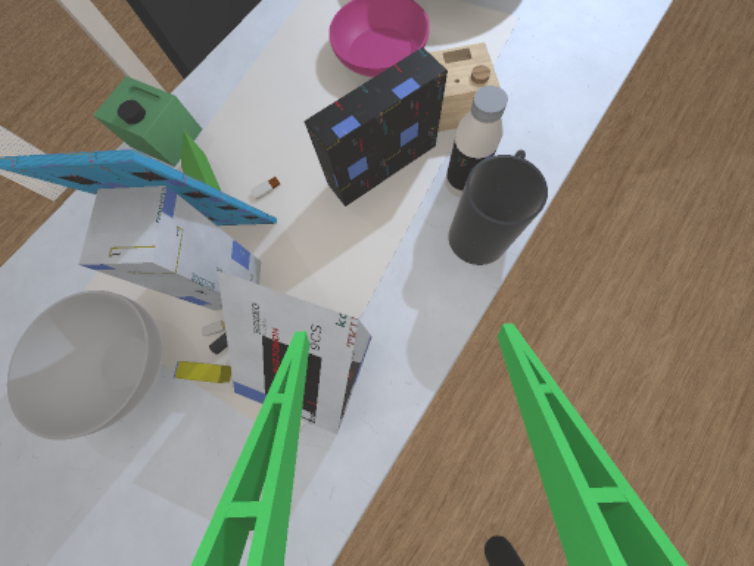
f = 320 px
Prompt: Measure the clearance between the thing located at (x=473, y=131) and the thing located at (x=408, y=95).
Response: About 4 centimeters

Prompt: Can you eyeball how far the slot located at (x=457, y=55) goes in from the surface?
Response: About 1 centimeter

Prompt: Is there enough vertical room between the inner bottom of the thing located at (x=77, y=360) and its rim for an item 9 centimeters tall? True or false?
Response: False

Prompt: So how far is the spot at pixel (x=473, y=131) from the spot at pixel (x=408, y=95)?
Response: About 7 centimeters

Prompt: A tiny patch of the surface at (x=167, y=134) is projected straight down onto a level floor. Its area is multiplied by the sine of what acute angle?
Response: About 0 degrees

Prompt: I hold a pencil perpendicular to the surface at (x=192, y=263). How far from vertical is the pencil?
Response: About 90 degrees

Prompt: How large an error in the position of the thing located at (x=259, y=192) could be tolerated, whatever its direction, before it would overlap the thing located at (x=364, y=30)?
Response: About 18 centimeters

